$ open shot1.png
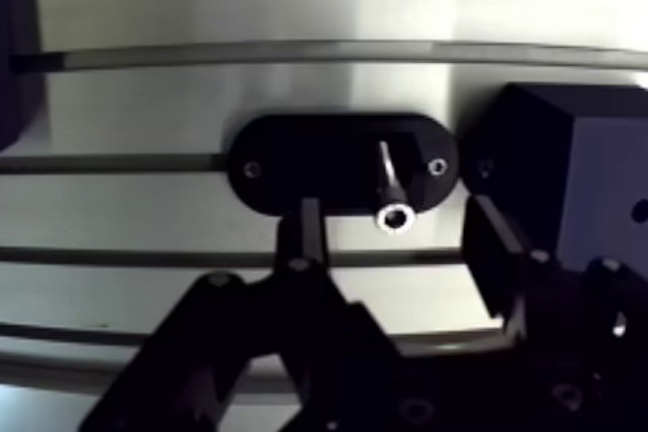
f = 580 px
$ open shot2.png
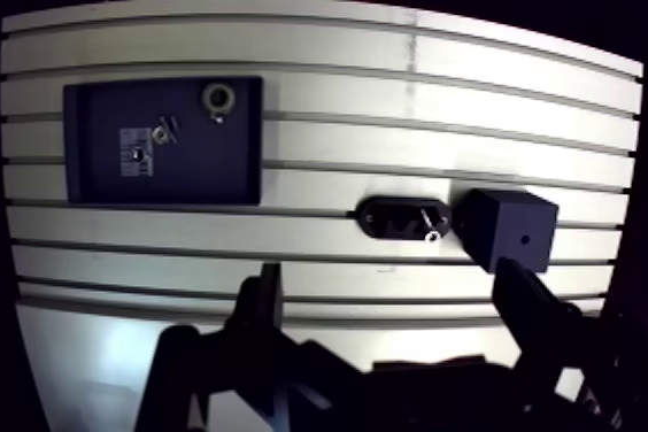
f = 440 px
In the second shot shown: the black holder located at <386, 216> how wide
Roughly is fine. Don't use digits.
Four centimetres.
